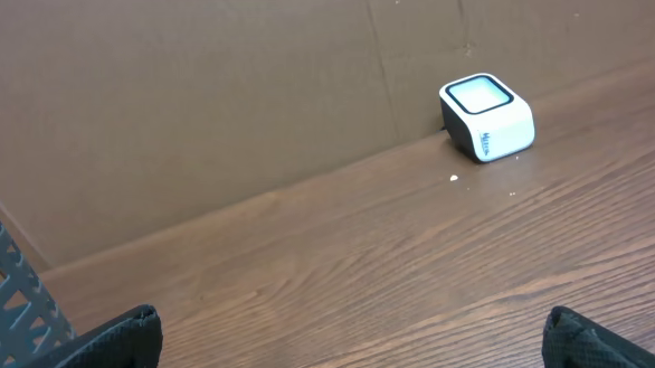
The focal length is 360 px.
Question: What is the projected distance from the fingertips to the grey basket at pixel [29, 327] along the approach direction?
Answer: Roughly 103 millimeters

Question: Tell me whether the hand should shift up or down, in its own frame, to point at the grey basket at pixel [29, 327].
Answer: Down

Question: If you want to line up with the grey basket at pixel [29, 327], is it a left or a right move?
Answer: Left

